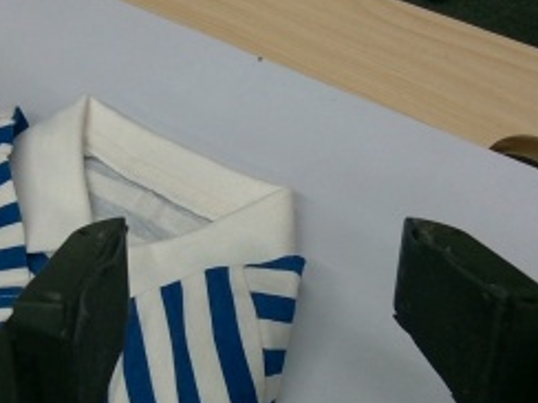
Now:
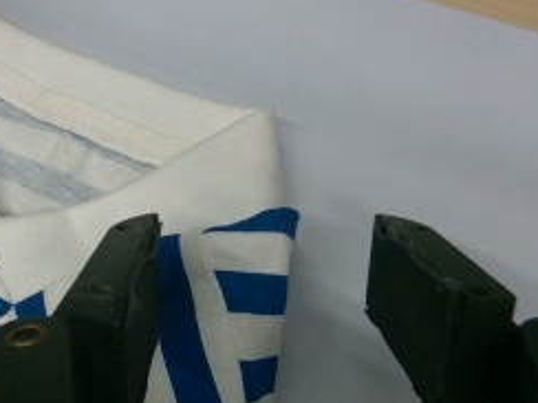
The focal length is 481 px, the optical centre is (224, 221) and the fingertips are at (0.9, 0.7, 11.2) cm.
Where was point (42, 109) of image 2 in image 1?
[133, 172]
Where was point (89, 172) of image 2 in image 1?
[163, 220]
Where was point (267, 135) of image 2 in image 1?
[288, 205]
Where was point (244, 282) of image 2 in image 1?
[268, 300]
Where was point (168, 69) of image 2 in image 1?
[221, 150]
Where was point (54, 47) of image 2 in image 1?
[142, 129]
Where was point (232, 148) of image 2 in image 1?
[264, 212]
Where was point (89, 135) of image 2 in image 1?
[164, 194]
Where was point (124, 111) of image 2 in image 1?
[190, 179]
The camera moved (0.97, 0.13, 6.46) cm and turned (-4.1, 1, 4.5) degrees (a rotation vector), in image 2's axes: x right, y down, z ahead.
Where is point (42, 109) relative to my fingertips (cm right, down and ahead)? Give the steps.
Match in image 1: (133, 172)
Lens distortion: small
With the camera's turn undone = (133, 172) rotated by (4.1, -1, -4.5) degrees = (118, 144)
Parallax in x = 118 − 42 = 76 px
Pixels from centre = 118 − 224 = -106 px
Depth = (focal length × move right − pixels from centre × move ahead) / parallax = (481 × 0.97 − (-106) × 6.46) / 76 = (466.57 − (-684.76)) / 76 = 1151.33 / 76 = 15.1 cm
Right of the camera = (x − centre x) × depth / focal length = (42 − 224) × 15.1 / 481 = -5.7 cm
Down from the camera = (y − centre y) × depth / focal length = (109 − 221) × 15.1 / 481 = -3.5 cm
Offset = (right, down, depth) − fingertips = (-5.7, -3.5, 15.1) − (0.9, 0.7, 11.2) = (-6.6, -4.2, 3.9) cm
Would closing now pinch that exact spot? no
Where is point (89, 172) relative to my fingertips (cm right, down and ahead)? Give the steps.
Match in image 1: (163, 220)
Lens distortion: small
With the camera's turn undone = (163, 220) rotated by (4.1, -1, -4.5) degrees = (153, 191)
Parallax in x = 153 − 89 = 64 px
Pixels from centre = 153 − 224 = -71 px
Depth = (focal length × move right − pixels from centre × move ahead) / parallax = (481 × 0.97 − (-71) × 6.46) / 64 = (466.57 − (-458.66)) / 64 = 925.23 / 64 = 14.5 cm
Right of the camera = (x − centre x) × depth / focal length = (89 − 224) × 14.5 / 481 = -4.1 cm
Down from the camera = (y − centre y) × depth / focal length = (172 − 221) × 14.5 / 481 = -1.5 cm
Offset = (right, down, depth) − fingertips = (-4.1, -1.5, 14.5) − (0.9, 0.7, 11.2) = (-5.0, -2.2, 3.3) cm
Would closing now pinch that exact spot? no
